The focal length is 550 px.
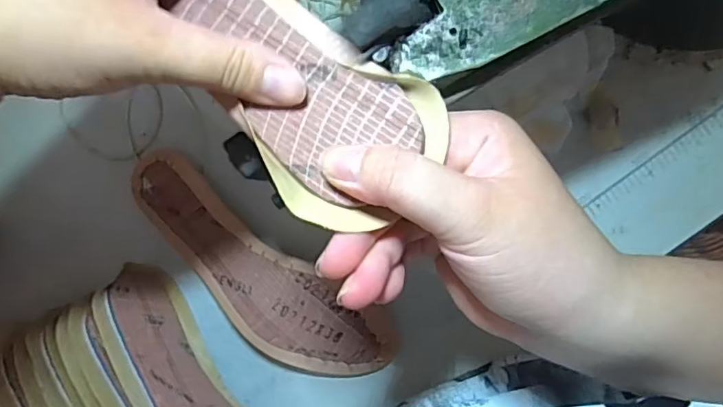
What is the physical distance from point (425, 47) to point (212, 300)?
0.879 feet

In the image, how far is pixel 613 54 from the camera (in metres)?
0.390

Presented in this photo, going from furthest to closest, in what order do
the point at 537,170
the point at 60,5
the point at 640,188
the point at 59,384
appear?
the point at 640,188 → the point at 59,384 → the point at 537,170 → the point at 60,5

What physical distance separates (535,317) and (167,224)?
0.949 ft

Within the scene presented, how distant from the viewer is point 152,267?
1.327 feet

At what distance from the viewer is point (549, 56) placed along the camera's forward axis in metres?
0.380

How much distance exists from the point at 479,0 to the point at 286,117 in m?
0.090

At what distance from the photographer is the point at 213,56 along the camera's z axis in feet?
0.636

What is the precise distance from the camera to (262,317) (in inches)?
15.05

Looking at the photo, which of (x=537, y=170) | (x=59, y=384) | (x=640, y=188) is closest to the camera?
(x=537, y=170)

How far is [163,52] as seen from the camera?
185 millimetres

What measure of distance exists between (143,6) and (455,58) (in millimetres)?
116

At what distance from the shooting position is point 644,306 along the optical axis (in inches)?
8.05

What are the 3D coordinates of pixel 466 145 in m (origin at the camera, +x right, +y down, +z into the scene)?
(0.041, -0.022, 0.210)

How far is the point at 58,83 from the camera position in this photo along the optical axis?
0.174 m

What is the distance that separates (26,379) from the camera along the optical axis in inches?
13.87

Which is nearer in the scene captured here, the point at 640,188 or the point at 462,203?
the point at 462,203

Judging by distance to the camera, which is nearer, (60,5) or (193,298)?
(60,5)

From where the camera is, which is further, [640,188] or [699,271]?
[640,188]

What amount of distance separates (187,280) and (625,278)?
308mm

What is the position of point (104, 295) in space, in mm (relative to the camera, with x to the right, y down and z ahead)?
(-171, 62, 364)

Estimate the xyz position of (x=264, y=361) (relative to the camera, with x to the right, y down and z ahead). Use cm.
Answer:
(-7.3, 11.9, 41.1)

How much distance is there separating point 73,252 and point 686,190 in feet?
1.500
